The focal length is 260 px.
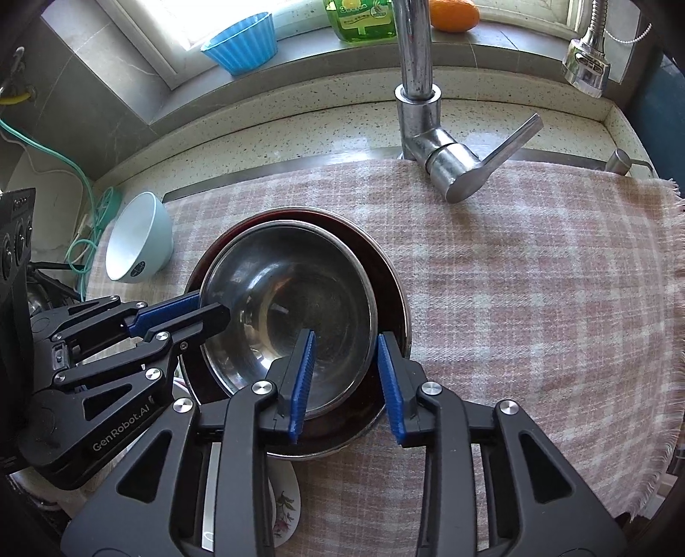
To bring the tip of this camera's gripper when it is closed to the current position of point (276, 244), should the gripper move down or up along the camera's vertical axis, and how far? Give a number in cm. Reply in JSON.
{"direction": "up", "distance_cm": 5.2}

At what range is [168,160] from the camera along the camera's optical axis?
40.5 cm

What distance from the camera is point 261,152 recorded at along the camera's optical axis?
328mm

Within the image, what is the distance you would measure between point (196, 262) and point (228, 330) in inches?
5.38

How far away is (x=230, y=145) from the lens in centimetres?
35.6

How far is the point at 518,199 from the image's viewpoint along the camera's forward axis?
0.193 m

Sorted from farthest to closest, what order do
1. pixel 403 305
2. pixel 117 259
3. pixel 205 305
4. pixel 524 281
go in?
pixel 117 259, pixel 524 281, pixel 205 305, pixel 403 305

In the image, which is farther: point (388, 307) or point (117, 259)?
point (117, 259)

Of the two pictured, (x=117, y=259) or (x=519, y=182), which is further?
(x=117, y=259)

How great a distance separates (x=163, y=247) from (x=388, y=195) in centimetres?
23.7

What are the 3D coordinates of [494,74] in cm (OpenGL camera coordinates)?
(19.1, 24.9, -22.5)

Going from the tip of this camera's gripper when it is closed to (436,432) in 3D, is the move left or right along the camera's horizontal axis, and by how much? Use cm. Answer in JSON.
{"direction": "right", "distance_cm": 2.4}

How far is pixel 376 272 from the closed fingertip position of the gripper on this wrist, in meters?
0.039

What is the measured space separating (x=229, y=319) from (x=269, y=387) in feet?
0.280

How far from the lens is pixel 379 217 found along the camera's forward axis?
0.218 m

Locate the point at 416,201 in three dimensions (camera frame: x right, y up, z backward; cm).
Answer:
(6.2, 6.0, -21.4)

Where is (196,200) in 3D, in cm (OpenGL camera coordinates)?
(-18.6, 9.0, -29.1)

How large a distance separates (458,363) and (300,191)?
0.206 meters

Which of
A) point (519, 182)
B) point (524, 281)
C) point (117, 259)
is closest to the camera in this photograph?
point (524, 281)

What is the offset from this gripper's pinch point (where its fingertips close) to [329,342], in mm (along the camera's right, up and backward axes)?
(-9, -4, -20)

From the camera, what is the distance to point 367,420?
0.115m

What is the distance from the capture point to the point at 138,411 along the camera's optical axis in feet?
0.220

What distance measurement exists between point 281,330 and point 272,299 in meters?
0.021

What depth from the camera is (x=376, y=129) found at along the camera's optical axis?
0.955ft

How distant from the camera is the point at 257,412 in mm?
67

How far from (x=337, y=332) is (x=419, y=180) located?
0.155 metres

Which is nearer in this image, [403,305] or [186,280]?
[403,305]
